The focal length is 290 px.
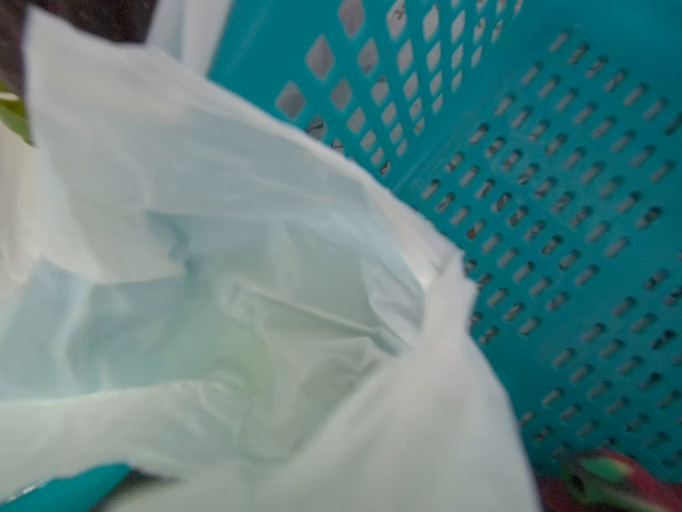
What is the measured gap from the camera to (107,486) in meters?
0.098

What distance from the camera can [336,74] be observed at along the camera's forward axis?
0.067m

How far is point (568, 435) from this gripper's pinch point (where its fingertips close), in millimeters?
122

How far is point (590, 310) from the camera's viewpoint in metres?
0.134

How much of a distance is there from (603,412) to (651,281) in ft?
0.187

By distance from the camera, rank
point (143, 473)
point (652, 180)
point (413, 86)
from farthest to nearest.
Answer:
point (652, 180), point (413, 86), point (143, 473)

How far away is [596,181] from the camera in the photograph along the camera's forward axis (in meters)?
0.130

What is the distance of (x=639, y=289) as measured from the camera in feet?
0.428

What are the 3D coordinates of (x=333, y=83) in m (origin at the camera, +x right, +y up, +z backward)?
(-0.002, 0.039, -0.068)

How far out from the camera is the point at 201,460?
0.084 meters

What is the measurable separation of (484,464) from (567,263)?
0.104 metres

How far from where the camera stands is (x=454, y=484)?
6.9 centimetres

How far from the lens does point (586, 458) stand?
0.135m

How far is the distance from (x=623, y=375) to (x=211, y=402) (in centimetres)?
17.6

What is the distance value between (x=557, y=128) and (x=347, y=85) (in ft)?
0.348

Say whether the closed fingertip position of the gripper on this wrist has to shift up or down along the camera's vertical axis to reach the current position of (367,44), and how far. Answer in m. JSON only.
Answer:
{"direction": "up", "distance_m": 0.100}

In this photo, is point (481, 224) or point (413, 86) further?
point (481, 224)

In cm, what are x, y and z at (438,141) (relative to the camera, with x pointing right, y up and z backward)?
(4.5, 5.0, -13.7)

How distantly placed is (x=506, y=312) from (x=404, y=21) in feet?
0.395

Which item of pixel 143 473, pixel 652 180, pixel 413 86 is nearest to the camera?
pixel 143 473

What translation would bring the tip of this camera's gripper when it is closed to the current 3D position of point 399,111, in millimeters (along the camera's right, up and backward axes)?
(29, 97, -9)

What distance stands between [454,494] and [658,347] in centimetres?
12.6

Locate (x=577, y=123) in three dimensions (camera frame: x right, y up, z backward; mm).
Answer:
(101, 54, -130)

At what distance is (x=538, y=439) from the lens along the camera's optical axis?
0.142 metres

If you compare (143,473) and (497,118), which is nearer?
(143,473)

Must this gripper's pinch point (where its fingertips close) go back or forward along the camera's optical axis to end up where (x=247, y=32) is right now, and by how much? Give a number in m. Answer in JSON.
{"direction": "back", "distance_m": 0.048}
